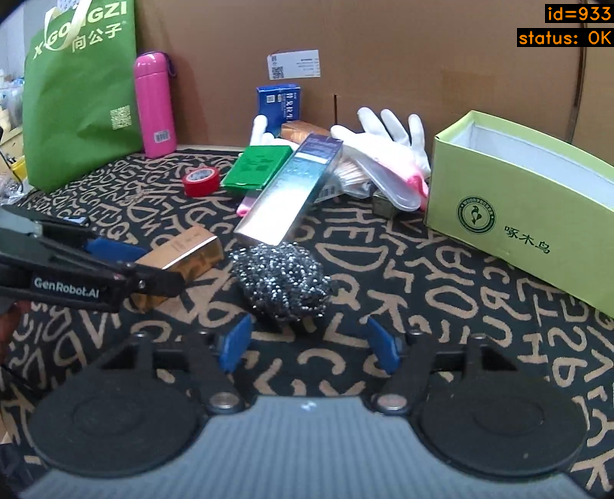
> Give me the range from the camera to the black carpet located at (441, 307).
Around 18.0 centimetres.
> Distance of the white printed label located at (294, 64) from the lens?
Around 34.2 centimetres.
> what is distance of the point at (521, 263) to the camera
Around 19.7 centimetres.
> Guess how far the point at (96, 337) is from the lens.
Around 15.9 centimetres.
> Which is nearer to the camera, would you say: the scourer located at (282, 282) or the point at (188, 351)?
The point at (188, 351).
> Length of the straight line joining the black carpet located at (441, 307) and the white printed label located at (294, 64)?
Around 35.1 centimetres.
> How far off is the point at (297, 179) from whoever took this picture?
Around 24.9 centimetres.
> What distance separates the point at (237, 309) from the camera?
Around 18.7 centimetres.
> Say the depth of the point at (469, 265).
Around 21.0 centimetres.
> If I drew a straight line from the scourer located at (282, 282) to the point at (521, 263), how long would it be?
Around 20.0 centimetres.
